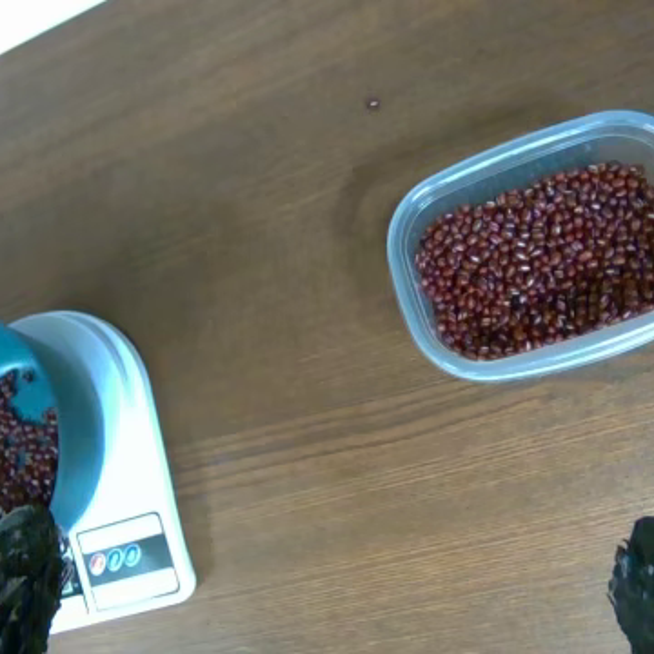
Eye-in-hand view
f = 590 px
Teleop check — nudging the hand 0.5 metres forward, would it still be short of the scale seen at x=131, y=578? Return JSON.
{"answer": false}
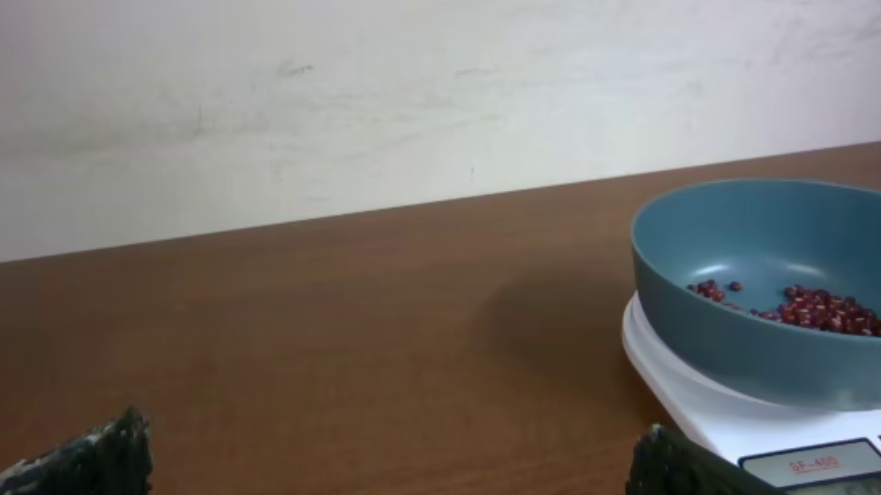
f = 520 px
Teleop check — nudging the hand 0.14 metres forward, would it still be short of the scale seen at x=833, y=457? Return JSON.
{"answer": false}
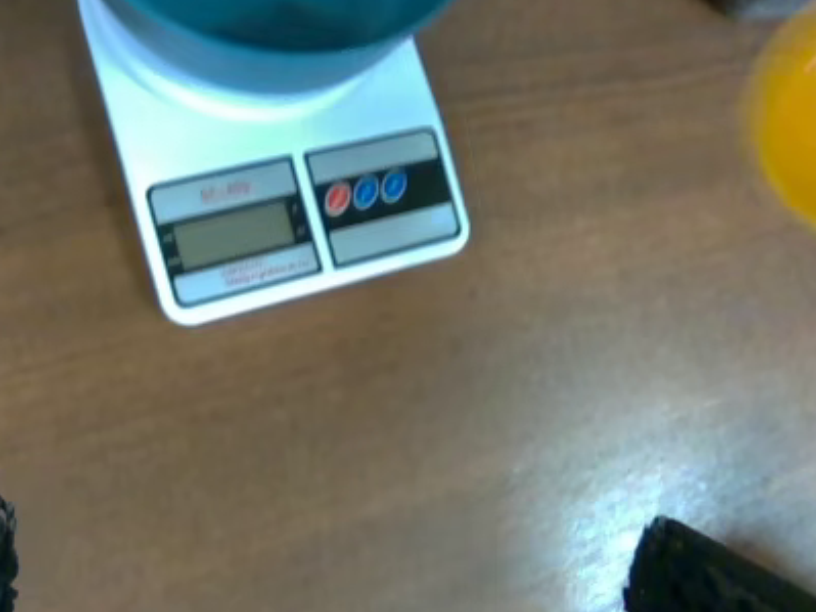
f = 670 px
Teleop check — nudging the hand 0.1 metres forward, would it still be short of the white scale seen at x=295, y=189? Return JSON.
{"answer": true}
